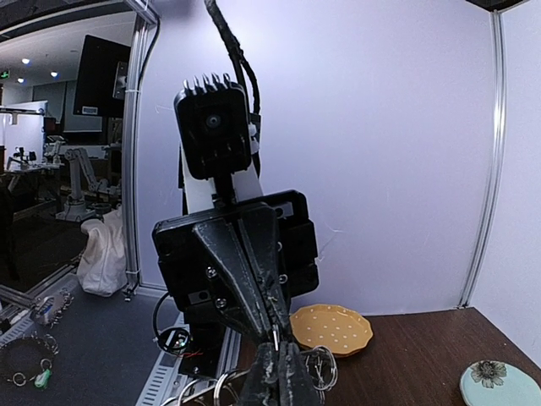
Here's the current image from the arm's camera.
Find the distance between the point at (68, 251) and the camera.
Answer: 2.373 metres
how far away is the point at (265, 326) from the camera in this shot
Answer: 0.101 metres
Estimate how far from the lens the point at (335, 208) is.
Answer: 0.708 metres
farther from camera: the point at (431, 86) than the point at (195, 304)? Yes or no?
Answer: yes
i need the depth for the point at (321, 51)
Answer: 0.622 metres
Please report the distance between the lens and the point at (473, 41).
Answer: 0.610 metres
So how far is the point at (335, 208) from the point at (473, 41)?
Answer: 0.658 metres
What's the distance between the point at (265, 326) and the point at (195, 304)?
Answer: 0.095 metres
